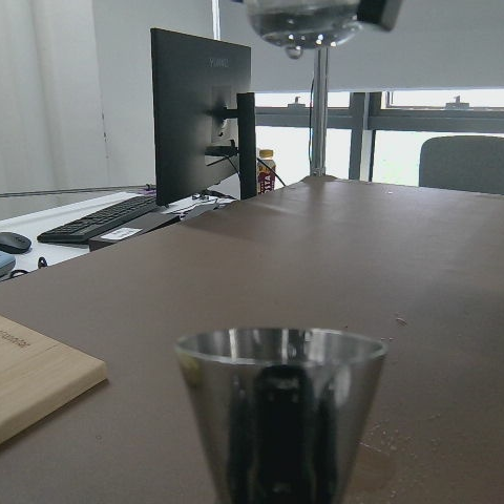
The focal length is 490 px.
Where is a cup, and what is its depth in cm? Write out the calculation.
Location: (282, 396)
Edges: (195, 416), (365, 416)
Size in the image = 365 - 195 = 170 px
True size ≈ 4.5 cm
Distance from the camera = focal length * true size / size in the image = 490 * 4.5 / 170 = 13.0 cm
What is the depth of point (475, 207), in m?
1.014
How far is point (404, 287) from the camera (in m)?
0.628
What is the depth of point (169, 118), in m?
0.917
